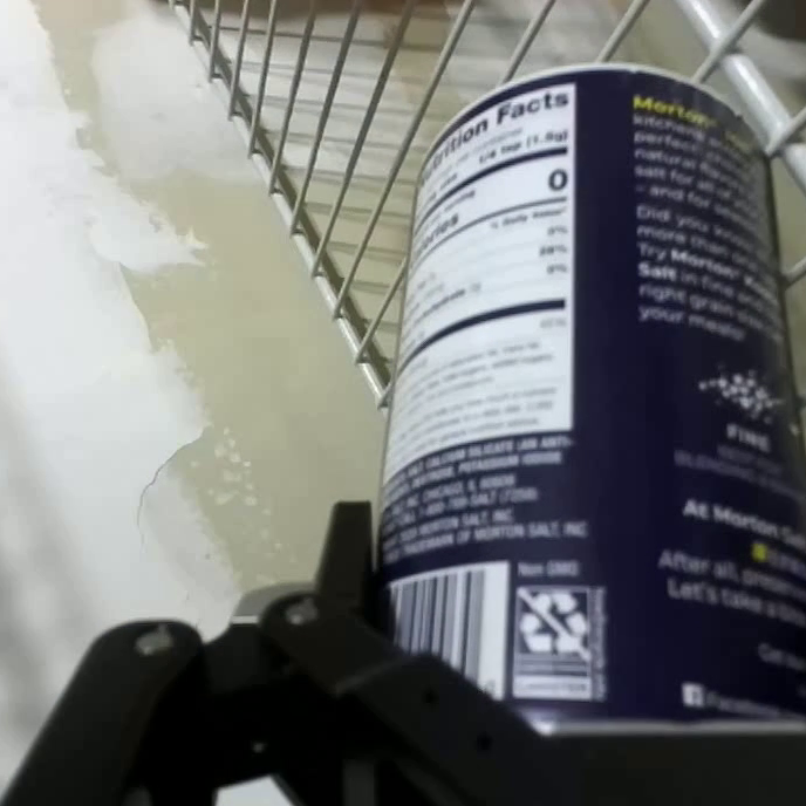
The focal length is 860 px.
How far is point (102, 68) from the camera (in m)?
0.464
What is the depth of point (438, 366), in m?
0.151
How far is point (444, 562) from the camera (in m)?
0.131
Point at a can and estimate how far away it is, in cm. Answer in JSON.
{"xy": [600, 566], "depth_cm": 12.1}
